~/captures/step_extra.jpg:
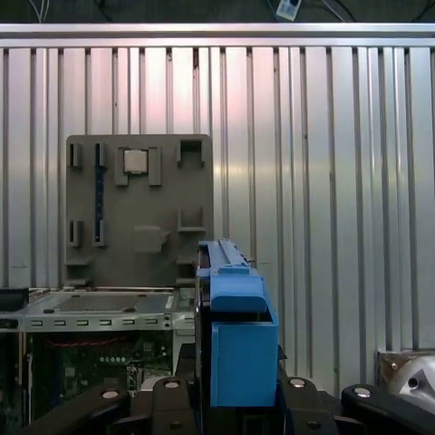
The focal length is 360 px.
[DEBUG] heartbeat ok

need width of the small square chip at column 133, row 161 33 mm
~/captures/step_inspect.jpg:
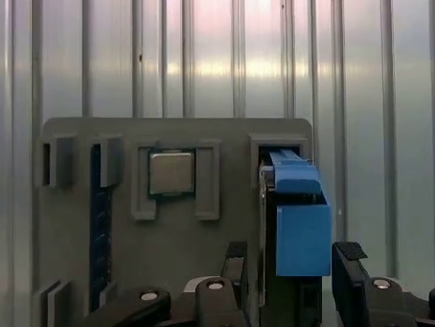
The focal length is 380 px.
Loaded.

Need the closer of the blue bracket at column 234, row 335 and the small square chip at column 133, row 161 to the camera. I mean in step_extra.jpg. the blue bracket
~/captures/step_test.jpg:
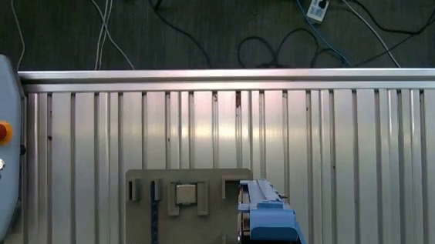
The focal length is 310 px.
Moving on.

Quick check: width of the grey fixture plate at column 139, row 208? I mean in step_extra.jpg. 210 mm
